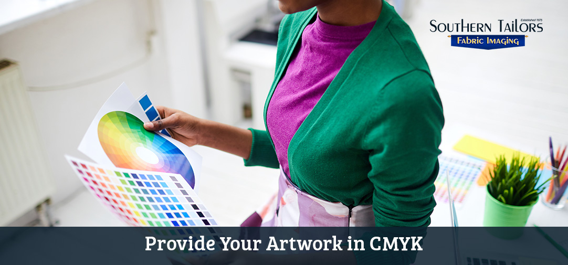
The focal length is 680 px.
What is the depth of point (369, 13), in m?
1.191
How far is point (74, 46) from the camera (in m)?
2.366
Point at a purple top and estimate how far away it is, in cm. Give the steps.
Location: (309, 78)
Edge pixels: (276, 155), (340, 26)
Span in the image = √((340 − 276)² + (155 − 26)²) = 144 px
Physical span ≈ 27.4 cm
Depth = focal length × physical span ÷ span in the image = 680 × 27.4 ÷ 144 = 129.4 cm
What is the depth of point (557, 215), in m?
1.598
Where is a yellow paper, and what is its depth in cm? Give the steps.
Location: (486, 149)
Edge pixels: (455, 144), (534, 156)
Span in the image = √((534 − 455)² + (156 − 144)²) = 80 px
Physical span ≈ 21.9 cm
Depth = focal length × physical span ÷ span in the image = 680 × 21.9 ÷ 80 = 186.1 cm
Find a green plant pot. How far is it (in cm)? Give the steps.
Location: (505, 216)
Edge pixels: (485, 209), (525, 224)
Span in the image = √((525 − 485)² + (224 − 209)²) = 43 px
Physical span ≈ 9.6 cm
Depth = focal length × physical span ÷ span in the image = 680 × 9.6 ÷ 43 = 151.8 cm
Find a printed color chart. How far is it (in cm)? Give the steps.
Location: (144, 195)
Edge pixels: (66, 156), (217, 224)
Span in the image = √((217 − 66)² + (224 − 156)²) = 166 px
Physical span ≈ 31.2 cm
Depth = focal length × physical span ÷ span in the image = 680 × 31.2 ÷ 166 = 127.8 cm
